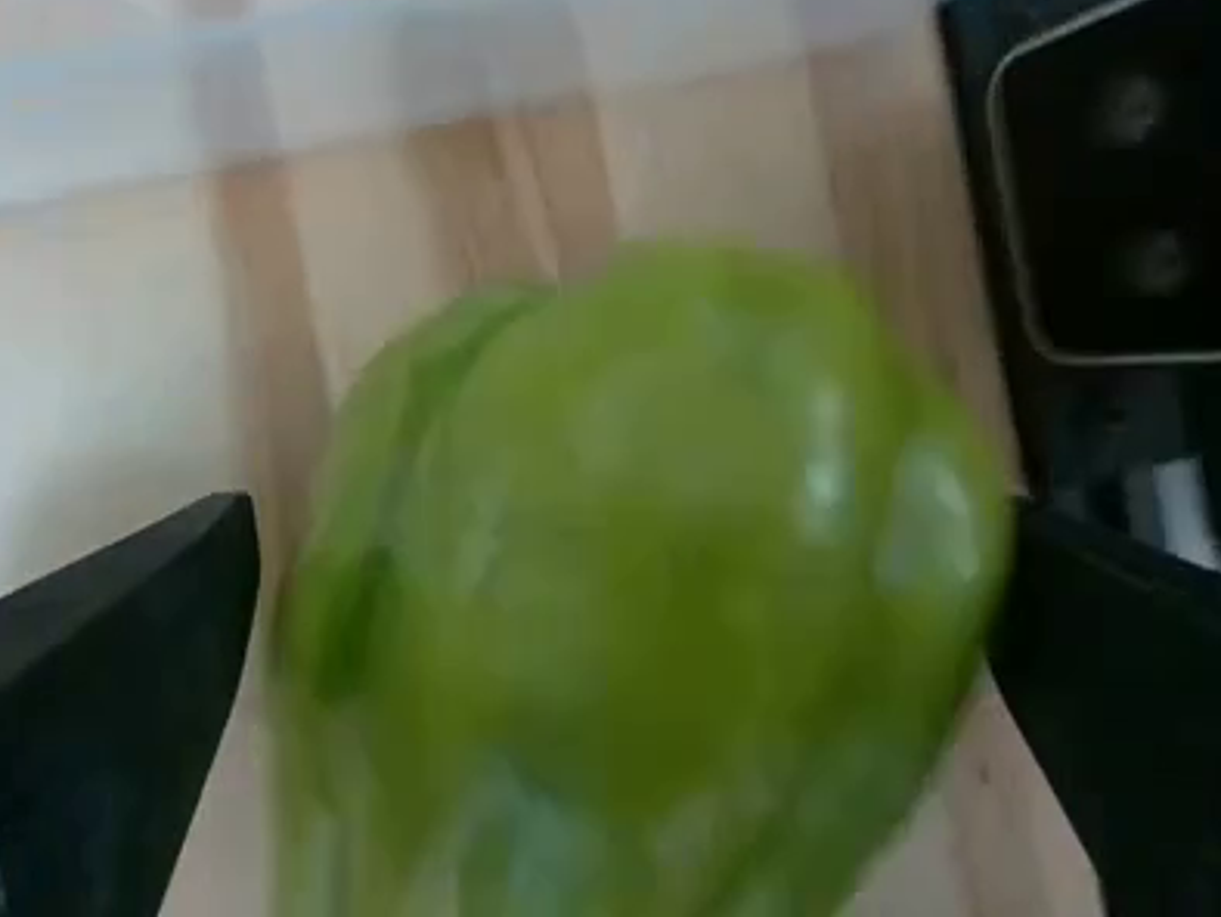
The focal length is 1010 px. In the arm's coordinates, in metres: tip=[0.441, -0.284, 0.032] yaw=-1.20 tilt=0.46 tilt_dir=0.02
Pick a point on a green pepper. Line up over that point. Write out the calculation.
Green pepper: at (633, 580)
Going straight down, the gripper lands at: (610, 545)
Gap right in the picture ≈ -0.004 m
Gap up in the picture ≈ 0.000 m
Picture right, in the arm's axes = (cos(yaw), sin(yaw)) = (cos(-1.20), sin(-1.20)) = (0.362, -0.932)
Picture up, in the arm's axes = (-sin(yaw), cos(yaw)) = (0.932, 0.362)
Move = gap right · picture right + gap up · picture up = -0.004 · (0.362, -0.932) + 0.000 · (0.932, 0.362) = (-0.001, 0.004) m
Goal = tip + move = (0.441, -0.284) + (-0.001, 0.004) = (0.440, -0.280) m
Distance to move = √((-0.001)² + 0.004²) = 0.004 m
Lined up already (within 0.02 m)? 0.004 < 0.02, so yes
